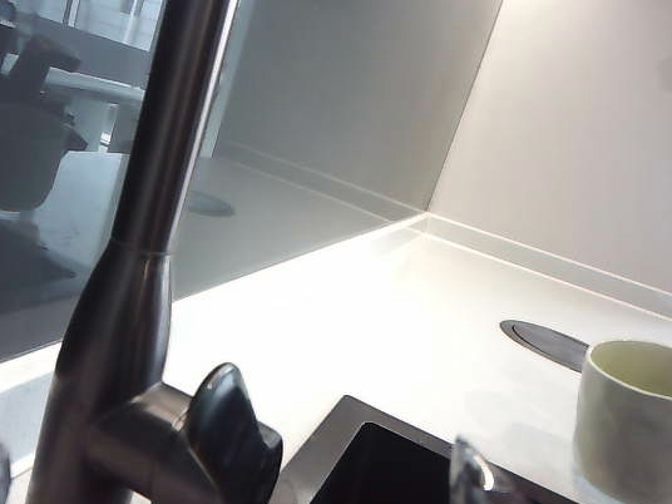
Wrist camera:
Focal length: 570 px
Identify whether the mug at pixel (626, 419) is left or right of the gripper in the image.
right
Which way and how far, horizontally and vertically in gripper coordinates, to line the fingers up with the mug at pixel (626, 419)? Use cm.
right: 24.3; down: 22.2
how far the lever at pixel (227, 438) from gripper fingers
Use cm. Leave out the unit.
6.4
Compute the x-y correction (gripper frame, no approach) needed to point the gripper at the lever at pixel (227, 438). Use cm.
left: 0.6; down: 4.6
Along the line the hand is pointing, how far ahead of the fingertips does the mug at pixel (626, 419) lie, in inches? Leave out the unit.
8.6
